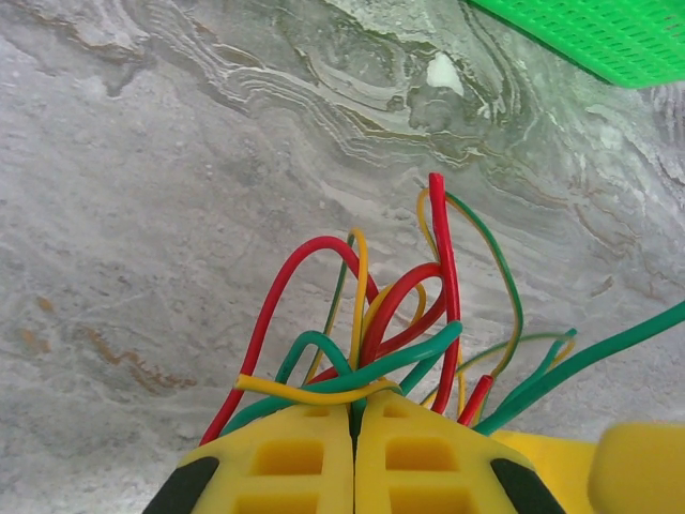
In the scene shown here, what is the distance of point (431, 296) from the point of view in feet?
0.571

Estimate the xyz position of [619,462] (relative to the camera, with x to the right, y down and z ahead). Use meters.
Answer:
(0.043, 0.032, 0.065)

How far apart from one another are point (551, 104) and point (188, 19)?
185mm

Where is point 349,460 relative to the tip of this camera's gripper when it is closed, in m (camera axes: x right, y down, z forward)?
(-0.001, -0.004, -0.030)

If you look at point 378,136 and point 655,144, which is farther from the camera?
point 655,144

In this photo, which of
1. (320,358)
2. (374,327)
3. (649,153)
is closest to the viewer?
(374,327)

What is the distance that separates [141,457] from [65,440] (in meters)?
0.020

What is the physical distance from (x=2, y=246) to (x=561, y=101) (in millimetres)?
254

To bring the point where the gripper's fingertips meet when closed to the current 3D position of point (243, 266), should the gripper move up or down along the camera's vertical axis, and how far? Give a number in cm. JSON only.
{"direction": "up", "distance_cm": 3.2}

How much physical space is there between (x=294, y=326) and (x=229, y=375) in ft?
0.086

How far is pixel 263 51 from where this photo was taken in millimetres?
146

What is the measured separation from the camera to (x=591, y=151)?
0.240 meters

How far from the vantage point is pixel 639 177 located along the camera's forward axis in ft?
0.868

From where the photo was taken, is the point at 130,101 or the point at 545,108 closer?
the point at 130,101

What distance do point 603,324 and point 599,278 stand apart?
26 millimetres

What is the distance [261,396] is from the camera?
0.454 ft

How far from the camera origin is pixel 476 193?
0.628 ft

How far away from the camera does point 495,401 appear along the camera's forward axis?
18.6cm

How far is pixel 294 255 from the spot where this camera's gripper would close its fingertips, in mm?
59

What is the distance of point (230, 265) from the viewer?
5.31 inches

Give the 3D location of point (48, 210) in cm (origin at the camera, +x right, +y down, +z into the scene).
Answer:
(-8.1, -1.3, 11.2)

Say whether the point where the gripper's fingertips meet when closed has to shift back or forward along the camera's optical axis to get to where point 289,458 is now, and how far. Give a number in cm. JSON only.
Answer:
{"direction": "back", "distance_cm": 2.1}

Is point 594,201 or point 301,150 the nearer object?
point 301,150

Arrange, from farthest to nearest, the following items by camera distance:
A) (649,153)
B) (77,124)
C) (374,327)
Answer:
(649,153), (77,124), (374,327)

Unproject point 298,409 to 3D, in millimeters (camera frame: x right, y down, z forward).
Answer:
(-9, 29, 80)

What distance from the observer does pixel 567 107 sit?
23.2 cm

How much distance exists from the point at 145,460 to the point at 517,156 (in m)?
0.199
